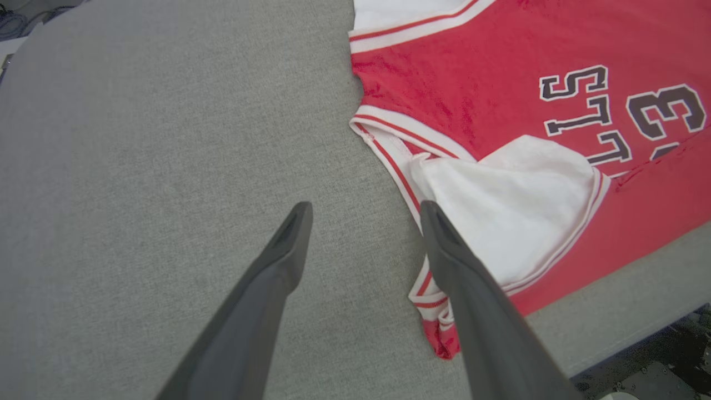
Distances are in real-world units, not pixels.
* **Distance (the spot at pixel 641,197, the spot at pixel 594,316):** 10.0 cm
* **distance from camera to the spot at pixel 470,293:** 6.9 cm
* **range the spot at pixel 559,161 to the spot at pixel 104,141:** 35.5 cm
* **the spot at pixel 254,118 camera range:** 21.7 cm
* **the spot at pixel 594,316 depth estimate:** 18.8 cm
